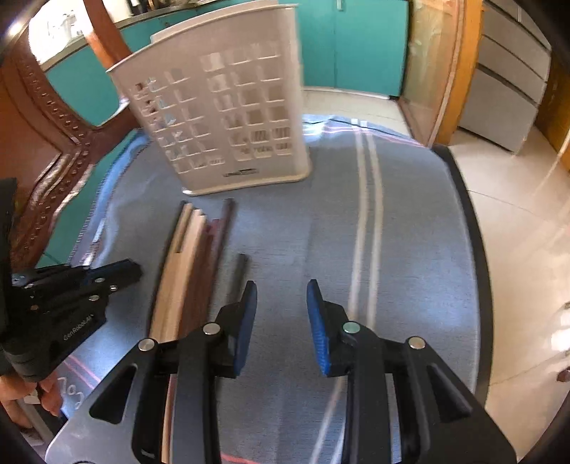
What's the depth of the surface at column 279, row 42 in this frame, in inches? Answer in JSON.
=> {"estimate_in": 3.8}
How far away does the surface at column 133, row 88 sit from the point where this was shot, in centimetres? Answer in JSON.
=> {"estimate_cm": 10.8}
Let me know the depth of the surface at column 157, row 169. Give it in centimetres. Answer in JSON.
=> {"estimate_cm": 23.8}
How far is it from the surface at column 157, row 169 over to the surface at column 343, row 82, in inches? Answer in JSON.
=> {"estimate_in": 53.7}
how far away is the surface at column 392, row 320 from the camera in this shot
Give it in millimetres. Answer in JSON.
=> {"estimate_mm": 120}
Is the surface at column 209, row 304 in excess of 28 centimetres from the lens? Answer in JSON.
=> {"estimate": false}
